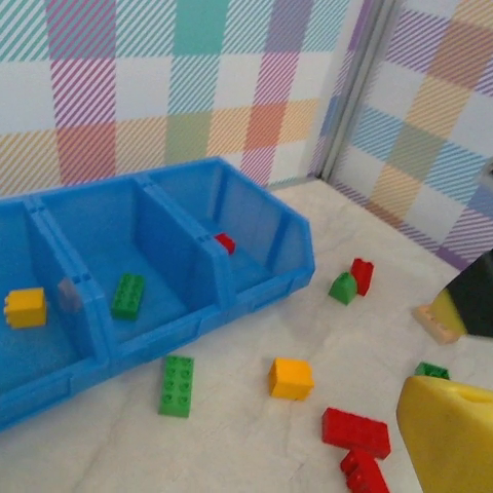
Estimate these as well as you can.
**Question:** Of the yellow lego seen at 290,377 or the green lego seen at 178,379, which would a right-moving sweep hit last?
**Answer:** the yellow lego

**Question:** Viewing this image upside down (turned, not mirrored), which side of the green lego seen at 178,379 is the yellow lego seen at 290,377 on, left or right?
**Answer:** left

